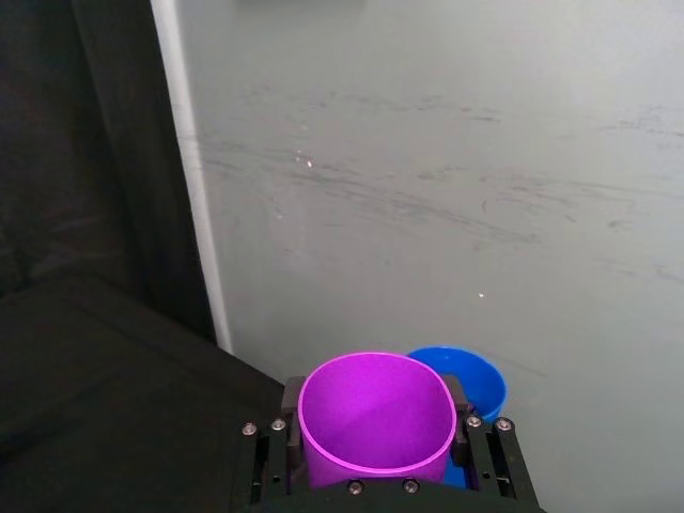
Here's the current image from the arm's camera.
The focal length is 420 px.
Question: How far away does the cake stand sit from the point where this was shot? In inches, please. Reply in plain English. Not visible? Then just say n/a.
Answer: n/a

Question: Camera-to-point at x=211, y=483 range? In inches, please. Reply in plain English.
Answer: That's 14.8 inches.

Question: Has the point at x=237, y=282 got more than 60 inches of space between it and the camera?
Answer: No.

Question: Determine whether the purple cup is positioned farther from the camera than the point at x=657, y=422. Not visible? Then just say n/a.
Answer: No.

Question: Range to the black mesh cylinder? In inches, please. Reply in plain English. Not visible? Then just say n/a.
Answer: n/a

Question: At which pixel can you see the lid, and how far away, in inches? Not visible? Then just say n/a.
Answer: n/a

